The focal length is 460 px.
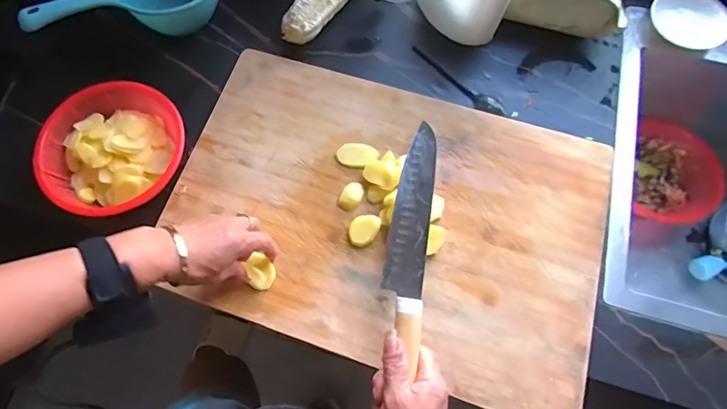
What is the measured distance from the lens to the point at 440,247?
0.542 meters

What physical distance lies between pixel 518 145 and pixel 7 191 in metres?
0.704

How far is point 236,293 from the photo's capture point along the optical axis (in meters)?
0.508

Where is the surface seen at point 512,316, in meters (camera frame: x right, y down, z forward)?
(0.159, 0.121, 0.534)

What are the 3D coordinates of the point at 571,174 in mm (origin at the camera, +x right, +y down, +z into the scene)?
(247, -37, 591)

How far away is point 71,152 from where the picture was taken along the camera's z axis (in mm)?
541

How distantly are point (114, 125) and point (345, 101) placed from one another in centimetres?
30.0

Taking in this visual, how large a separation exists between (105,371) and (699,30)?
1362 millimetres

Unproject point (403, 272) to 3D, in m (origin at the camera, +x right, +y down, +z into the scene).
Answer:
(0.038, 0.069, 0.484)

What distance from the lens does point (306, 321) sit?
51.2 cm

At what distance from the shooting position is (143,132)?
22.06 inches

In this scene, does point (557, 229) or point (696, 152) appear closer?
point (557, 229)

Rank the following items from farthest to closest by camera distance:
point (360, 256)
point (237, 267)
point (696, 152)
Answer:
point (696, 152) → point (360, 256) → point (237, 267)

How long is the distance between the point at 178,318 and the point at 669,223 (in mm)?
1103

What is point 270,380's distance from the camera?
1237mm

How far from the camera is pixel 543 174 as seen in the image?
0.591 meters

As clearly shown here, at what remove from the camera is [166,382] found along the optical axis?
46.12 inches

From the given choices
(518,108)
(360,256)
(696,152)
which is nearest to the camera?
(360,256)

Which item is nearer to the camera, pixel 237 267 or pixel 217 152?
pixel 237 267

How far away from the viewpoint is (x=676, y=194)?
2.698 feet

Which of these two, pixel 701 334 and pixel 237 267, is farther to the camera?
pixel 701 334

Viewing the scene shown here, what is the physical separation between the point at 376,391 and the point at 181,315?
36.32 inches

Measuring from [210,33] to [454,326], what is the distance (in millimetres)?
511
